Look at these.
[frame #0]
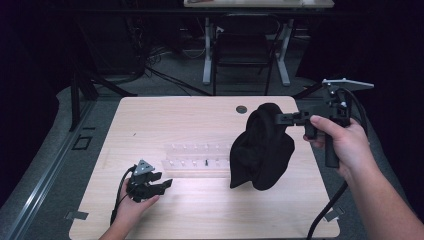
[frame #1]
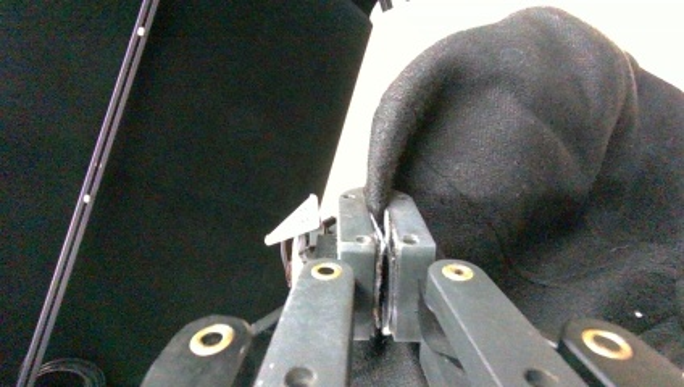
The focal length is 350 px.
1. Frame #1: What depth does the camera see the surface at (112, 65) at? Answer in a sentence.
The camera is separated from the surface at (112, 65) by 3.5 feet.
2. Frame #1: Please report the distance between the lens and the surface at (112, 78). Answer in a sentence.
Seen from the camera, the surface at (112, 78) lies at a depth of 3.5 feet.
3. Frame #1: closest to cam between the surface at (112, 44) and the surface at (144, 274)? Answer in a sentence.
Weighing the surface at (112, 44) against the surface at (144, 274) for camera distance, the nearer is the surface at (112, 44).
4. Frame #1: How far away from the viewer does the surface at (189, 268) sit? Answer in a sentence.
The estimated depth of the surface at (189, 268) from the camera is 4.3 feet.
